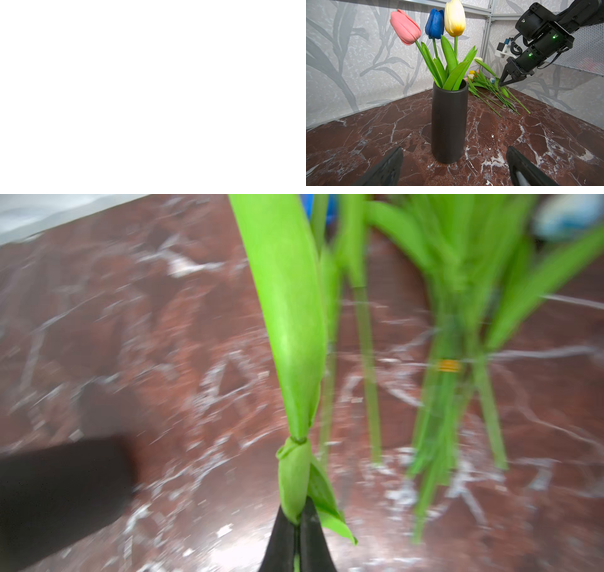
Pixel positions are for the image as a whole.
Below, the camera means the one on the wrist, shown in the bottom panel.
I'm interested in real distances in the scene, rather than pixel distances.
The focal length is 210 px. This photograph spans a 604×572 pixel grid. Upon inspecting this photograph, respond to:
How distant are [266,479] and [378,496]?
0.373 feet

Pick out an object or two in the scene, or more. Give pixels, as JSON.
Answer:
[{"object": "orange band", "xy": [449, 365]}]

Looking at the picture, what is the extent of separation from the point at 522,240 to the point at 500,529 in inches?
9.45

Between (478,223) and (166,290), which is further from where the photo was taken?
(166,290)

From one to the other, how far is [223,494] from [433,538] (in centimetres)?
21.3

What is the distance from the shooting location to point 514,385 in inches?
7.49

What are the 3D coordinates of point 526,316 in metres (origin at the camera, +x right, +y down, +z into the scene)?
(0.209, -0.057, 0.191)

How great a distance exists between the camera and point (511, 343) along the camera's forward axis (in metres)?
0.192

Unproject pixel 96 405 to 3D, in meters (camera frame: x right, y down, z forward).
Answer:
(-0.255, 0.026, 0.272)

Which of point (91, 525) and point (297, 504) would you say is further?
point (91, 525)

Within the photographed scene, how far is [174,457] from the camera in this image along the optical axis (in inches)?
9.79

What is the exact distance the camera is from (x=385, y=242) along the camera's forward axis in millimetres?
218

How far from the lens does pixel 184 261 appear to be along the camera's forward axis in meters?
0.260

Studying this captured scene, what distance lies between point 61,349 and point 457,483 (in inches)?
19.44

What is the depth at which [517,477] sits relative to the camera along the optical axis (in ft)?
0.615

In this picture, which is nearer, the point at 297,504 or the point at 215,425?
the point at 297,504

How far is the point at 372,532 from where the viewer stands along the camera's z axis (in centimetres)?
20.6

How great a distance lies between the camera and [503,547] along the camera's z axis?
7.35 inches
